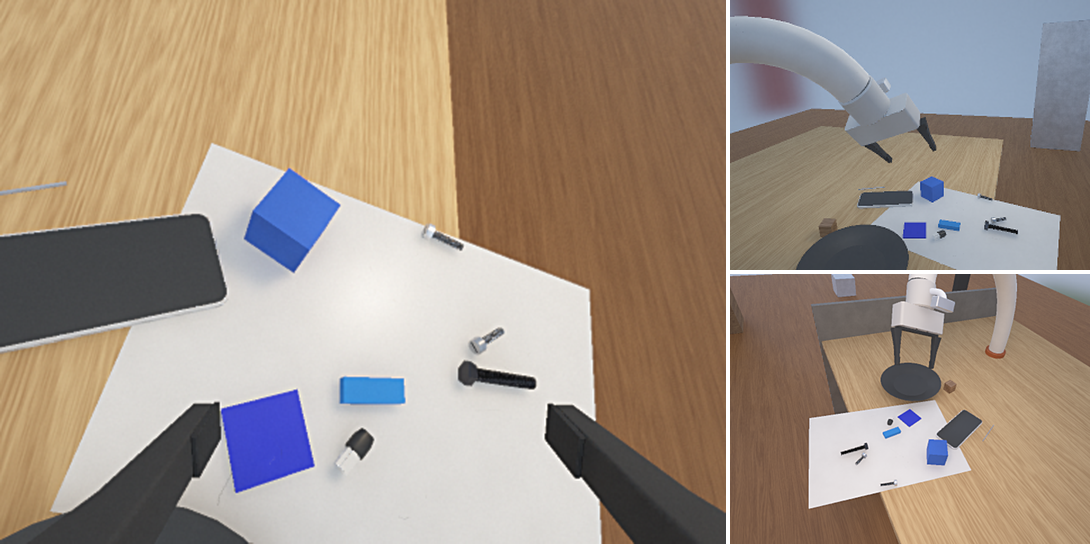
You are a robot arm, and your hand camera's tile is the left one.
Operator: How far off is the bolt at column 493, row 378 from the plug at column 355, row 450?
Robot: about 13.9 cm
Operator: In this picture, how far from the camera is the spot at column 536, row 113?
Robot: about 198.0 cm
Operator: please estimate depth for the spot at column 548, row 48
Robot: about 221.1 cm
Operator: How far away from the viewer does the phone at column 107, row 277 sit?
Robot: about 30.1 cm
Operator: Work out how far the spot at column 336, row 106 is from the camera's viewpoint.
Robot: about 44.4 cm
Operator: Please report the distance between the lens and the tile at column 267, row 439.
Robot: about 30.6 cm
